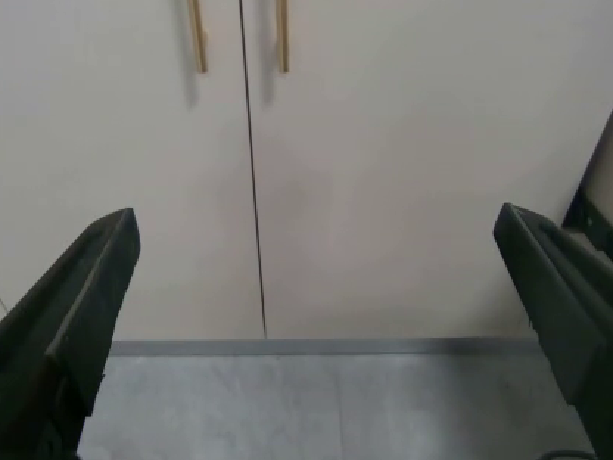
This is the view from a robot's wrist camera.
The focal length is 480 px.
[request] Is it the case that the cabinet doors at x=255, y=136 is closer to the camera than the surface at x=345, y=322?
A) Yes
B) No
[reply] A
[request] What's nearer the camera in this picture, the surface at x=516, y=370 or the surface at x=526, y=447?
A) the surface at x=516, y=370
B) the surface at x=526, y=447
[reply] B
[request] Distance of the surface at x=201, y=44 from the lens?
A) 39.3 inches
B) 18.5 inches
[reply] B
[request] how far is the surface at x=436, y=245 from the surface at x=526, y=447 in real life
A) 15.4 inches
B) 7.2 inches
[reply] A
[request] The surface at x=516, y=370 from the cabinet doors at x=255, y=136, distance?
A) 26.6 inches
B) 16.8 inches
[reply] A
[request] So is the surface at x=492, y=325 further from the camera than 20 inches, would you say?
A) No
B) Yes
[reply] B
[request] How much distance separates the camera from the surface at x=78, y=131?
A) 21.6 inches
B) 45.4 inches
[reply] A
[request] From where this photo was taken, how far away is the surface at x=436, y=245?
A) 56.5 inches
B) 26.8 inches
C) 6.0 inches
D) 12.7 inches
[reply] B
